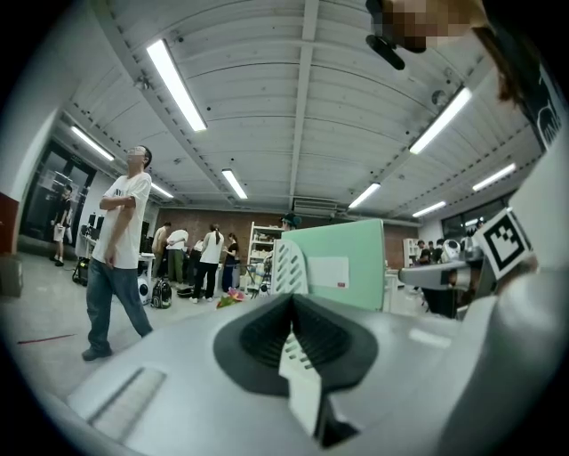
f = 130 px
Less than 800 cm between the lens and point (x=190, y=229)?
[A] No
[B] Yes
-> [B] Yes
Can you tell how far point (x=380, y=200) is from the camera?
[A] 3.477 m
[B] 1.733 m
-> [A] 3.477 m
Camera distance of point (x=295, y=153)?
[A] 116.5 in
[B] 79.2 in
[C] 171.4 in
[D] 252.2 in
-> [B] 79.2 in
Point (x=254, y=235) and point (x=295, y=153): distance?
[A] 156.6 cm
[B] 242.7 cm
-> [B] 242.7 cm
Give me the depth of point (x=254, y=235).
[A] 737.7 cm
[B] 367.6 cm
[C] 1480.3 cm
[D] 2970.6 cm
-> [B] 367.6 cm
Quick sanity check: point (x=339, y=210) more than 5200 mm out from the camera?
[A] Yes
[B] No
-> [B] No
